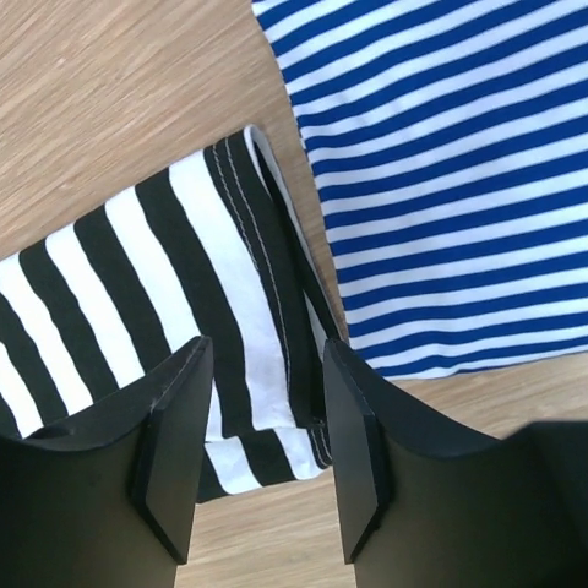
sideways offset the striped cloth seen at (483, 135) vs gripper It's 67 millimetres to the right.
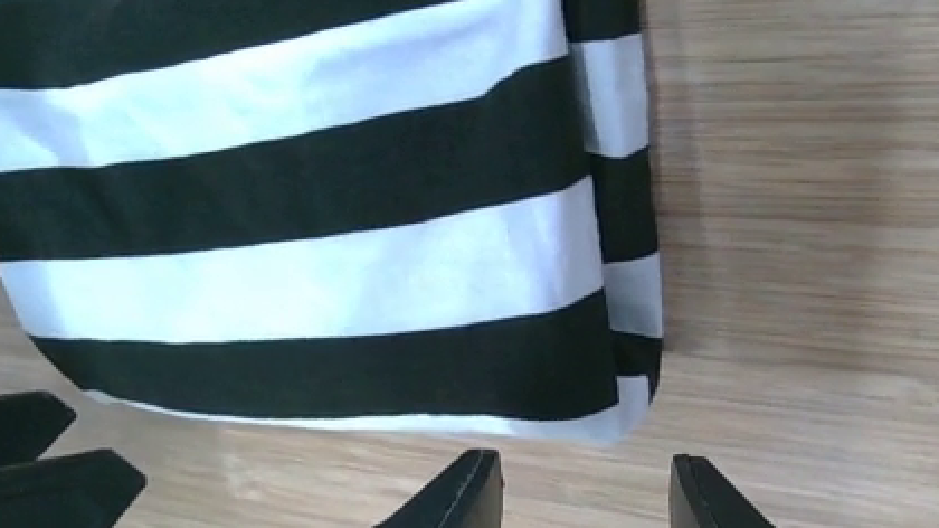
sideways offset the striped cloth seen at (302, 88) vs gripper It's 51 millimetres to the left.
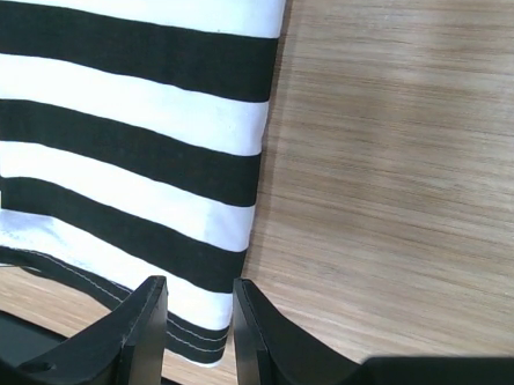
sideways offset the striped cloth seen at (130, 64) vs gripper It's 25 millimetres to the left.
